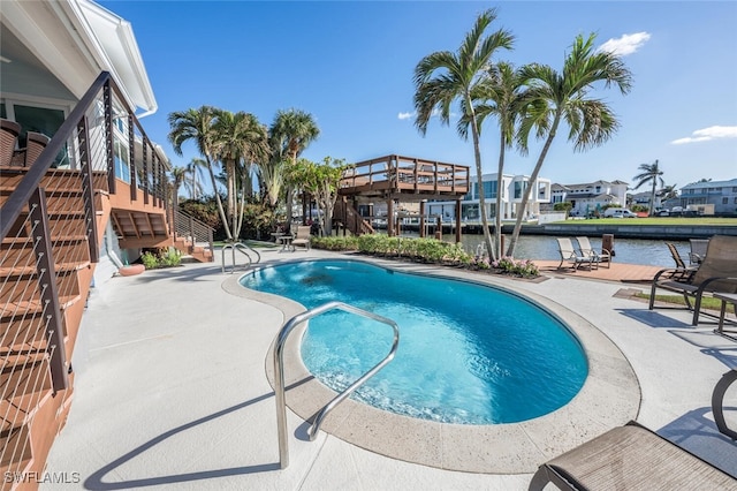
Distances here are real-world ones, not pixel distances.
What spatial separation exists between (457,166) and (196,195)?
1233 inches

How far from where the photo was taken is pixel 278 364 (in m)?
1.81

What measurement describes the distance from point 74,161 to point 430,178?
12.9 metres

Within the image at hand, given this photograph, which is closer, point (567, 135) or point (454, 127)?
point (567, 135)

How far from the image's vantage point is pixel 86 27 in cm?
413

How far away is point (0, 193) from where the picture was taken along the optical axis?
2.99 m

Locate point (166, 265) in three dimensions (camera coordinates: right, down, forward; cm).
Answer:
(-706, 70, 1002)

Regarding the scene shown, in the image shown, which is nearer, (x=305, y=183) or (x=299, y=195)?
(x=305, y=183)

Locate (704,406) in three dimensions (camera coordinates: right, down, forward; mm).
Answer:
(2990, 1431, 2557)

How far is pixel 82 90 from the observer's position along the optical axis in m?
6.46

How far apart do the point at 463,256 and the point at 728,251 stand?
5.81m

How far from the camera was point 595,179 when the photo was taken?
7425cm

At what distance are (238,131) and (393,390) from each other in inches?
705

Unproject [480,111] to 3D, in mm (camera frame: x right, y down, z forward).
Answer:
(3704, -4426, 9469)

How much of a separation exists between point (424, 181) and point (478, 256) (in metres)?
6.08

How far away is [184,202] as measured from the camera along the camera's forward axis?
21.2 m

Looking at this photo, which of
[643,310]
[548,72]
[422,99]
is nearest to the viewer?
[643,310]

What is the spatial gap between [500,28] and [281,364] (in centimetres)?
1009

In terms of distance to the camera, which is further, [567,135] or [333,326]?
[567,135]

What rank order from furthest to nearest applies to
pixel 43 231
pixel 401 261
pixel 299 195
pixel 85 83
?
pixel 299 195 → pixel 401 261 → pixel 85 83 → pixel 43 231

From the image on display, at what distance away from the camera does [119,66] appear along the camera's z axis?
653cm

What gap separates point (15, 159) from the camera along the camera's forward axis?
4312 millimetres

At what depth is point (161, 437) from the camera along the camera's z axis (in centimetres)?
220
